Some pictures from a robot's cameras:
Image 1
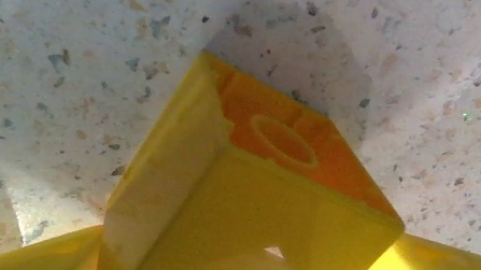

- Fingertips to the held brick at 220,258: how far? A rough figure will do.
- 3 cm
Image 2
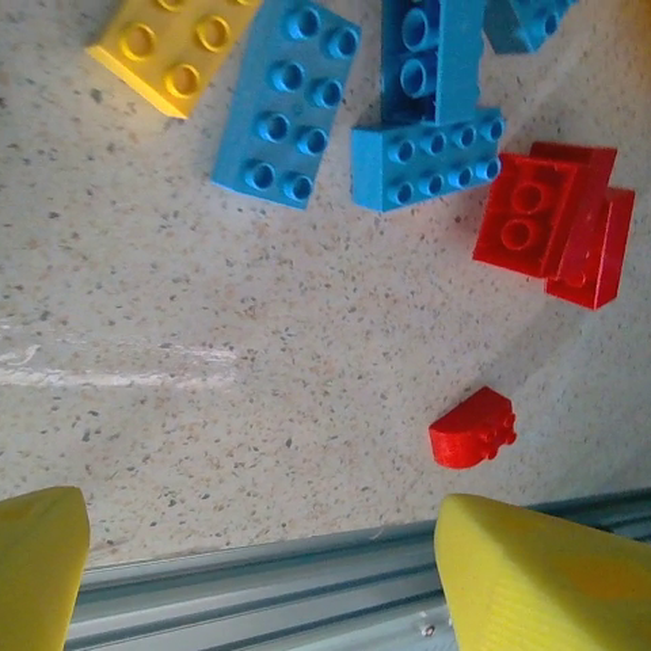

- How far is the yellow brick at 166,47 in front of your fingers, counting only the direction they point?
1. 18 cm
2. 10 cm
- 2.
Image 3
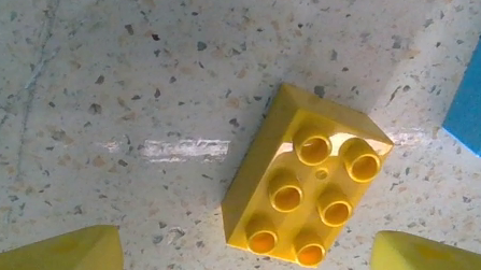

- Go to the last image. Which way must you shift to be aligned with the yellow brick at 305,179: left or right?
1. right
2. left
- 1.
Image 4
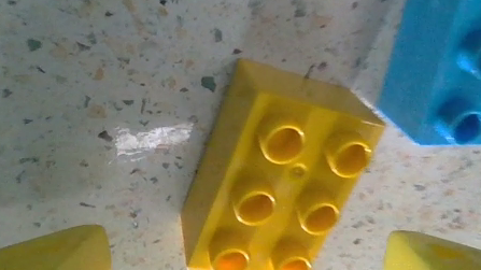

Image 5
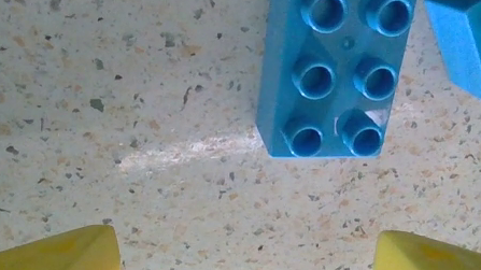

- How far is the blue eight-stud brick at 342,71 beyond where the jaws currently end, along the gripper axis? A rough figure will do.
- 3 cm
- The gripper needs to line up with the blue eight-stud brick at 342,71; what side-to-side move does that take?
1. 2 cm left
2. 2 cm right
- 2.
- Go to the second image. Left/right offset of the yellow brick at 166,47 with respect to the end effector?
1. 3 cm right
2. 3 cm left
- 2.
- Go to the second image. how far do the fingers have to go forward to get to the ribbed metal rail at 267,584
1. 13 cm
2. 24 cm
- 1.
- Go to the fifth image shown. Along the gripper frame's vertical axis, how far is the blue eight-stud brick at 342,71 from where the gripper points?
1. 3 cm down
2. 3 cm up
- 2.
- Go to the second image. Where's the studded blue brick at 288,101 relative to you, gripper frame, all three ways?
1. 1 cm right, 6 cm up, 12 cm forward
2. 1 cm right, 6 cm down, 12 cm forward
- 1.
